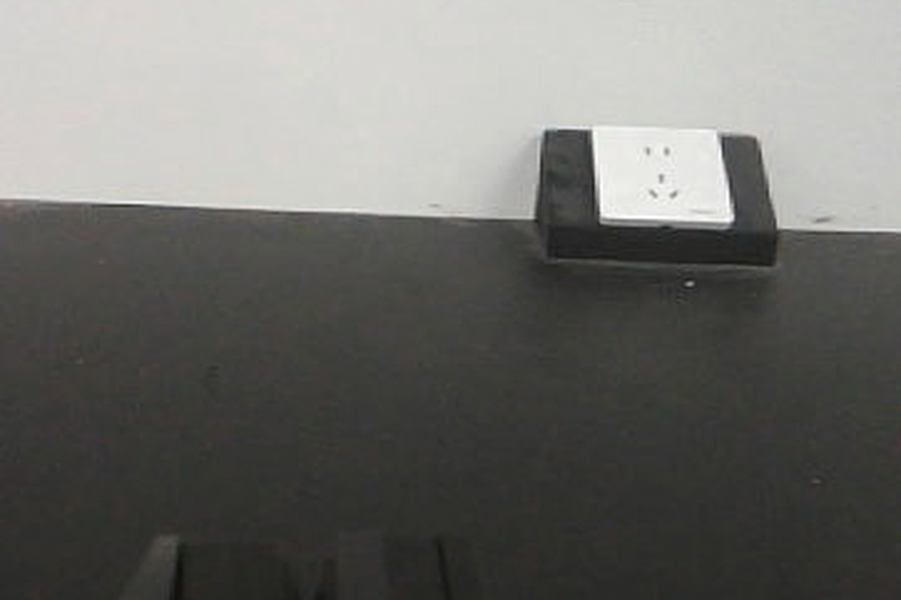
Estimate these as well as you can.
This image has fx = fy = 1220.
How much jaw opening does the small white outlet box require? Answer in a sentence.

The small white outlet box is roughly 8.6 centimeters across.

